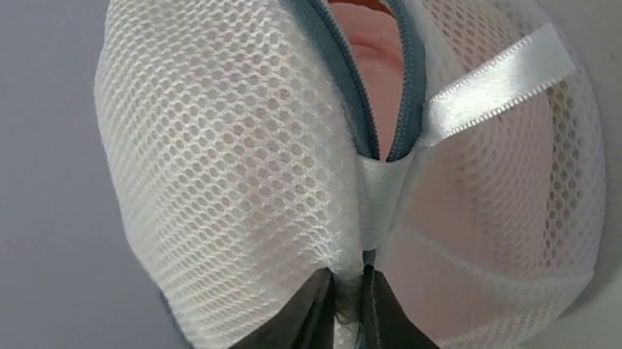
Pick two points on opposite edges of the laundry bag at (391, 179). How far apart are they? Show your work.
True size ≈ 16.8 cm
Endpoints: (103, 141), (602, 208)
Apparent size = √((602 − 103)² + (208 − 141)²) = 503 px
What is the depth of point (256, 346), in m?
0.092
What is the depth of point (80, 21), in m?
0.720
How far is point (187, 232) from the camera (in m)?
0.165
